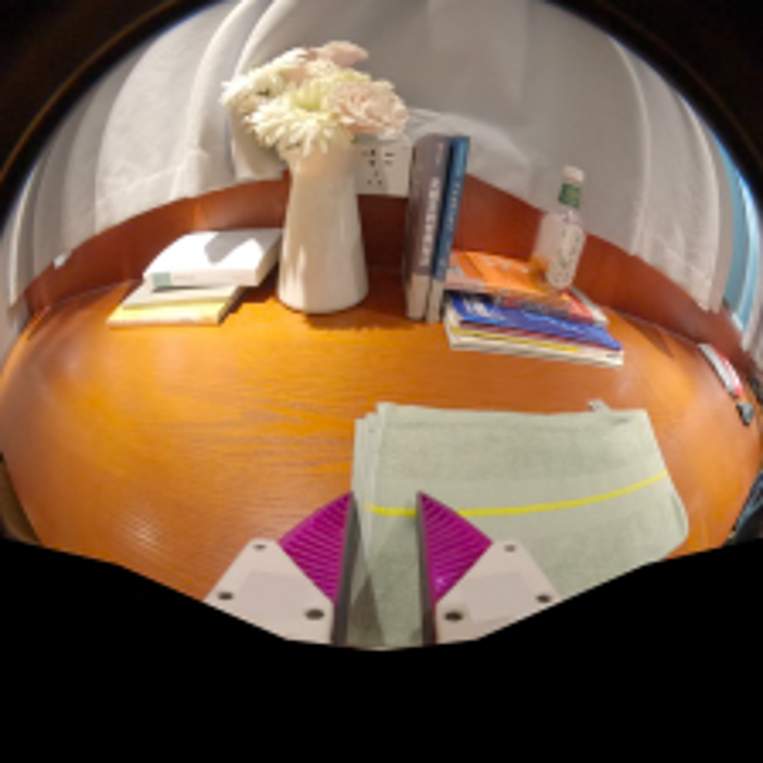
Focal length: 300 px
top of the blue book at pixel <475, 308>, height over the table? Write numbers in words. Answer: Three centimetres
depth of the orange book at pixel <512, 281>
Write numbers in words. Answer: Thirty-nine centimetres
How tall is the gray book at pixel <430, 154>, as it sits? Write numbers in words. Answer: Twenty-two centimetres
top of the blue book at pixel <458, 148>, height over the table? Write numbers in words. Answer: Twenty-three centimetres
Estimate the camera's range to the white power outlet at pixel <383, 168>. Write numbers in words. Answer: Thirty-six centimetres
